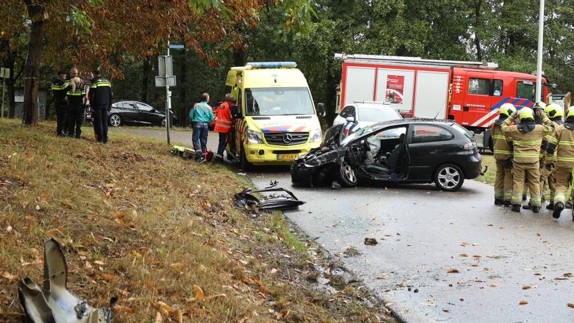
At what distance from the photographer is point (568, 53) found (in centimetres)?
4070

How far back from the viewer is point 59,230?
607 cm

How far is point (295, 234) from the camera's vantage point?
1008 centimetres

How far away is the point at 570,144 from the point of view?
1175 centimetres

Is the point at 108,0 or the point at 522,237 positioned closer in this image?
the point at 522,237

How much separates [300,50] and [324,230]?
2605 cm

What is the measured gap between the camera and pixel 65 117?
17529 millimetres

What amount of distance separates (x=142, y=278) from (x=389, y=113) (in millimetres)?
17106

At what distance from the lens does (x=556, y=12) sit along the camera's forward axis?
43125 mm

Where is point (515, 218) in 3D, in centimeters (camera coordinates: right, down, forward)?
(378, 94, 1168)

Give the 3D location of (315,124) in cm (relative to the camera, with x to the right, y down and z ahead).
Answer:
(71, -95, 1752)

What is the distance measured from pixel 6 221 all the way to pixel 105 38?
12031 mm

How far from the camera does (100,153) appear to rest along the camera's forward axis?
43.5ft

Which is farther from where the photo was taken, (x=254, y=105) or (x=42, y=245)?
(x=254, y=105)

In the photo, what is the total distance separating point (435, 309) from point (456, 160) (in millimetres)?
8580

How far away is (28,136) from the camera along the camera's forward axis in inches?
513

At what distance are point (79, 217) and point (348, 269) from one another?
3185 mm

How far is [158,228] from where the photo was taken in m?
7.38

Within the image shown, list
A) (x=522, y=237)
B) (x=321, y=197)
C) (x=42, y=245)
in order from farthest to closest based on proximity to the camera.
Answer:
(x=321, y=197) → (x=522, y=237) → (x=42, y=245)

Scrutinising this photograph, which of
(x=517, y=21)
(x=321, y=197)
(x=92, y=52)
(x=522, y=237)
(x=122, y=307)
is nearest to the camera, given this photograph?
(x=122, y=307)

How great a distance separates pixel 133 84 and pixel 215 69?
258 inches

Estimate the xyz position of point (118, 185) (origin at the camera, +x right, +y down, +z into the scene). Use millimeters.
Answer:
(-2443, 350, 9752)

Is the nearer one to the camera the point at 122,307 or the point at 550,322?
the point at 122,307
